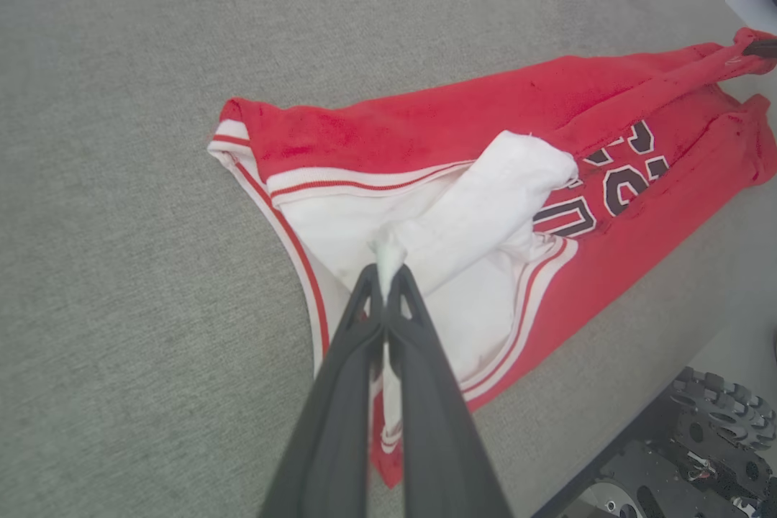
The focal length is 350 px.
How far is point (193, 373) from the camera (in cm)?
16.2
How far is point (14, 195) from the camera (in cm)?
16.8
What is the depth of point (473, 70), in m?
0.263
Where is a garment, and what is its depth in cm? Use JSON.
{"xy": [353, 170], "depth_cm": 20.1}
